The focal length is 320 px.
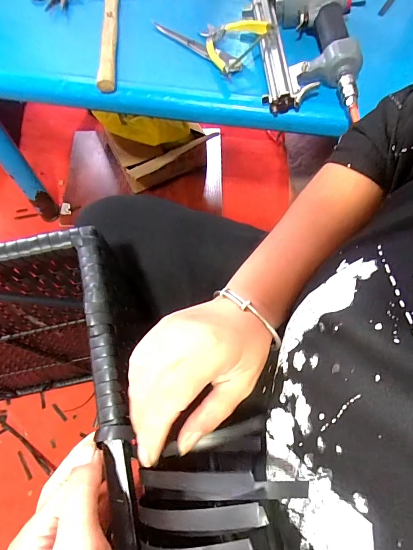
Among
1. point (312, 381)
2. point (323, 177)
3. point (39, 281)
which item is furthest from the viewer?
point (39, 281)

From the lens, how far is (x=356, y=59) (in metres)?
0.49

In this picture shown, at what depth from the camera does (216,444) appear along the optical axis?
0.21 metres

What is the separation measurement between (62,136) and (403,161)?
1.27 m

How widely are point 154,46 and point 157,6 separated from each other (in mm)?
121

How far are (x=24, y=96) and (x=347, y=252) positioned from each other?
0.61m

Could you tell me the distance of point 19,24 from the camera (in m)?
0.61

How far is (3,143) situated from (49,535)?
855mm

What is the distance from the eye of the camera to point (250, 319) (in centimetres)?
24.1

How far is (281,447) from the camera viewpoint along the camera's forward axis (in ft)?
0.69

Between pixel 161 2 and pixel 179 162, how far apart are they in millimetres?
431

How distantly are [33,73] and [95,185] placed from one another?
53.2 cm

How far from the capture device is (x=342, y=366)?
176 millimetres

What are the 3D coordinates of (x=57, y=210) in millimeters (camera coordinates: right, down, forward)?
(-485, -205, 1094)

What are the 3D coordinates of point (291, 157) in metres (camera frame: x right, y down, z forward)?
(0.247, -0.331, 0.966)

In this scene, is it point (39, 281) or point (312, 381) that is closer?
point (312, 381)

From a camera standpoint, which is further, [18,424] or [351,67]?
[18,424]

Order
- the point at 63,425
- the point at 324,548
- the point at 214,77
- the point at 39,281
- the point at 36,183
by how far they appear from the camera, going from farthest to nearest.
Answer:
the point at 36,183
the point at 63,425
the point at 214,77
the point at 39,281
the point at 324,548

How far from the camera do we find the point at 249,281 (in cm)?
26.4

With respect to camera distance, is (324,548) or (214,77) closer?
(324,548)

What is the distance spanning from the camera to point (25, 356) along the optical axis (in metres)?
0.59

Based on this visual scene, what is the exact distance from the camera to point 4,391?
777 millimetres

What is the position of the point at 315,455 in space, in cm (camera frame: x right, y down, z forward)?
(6.3, 10.4, 17.6)
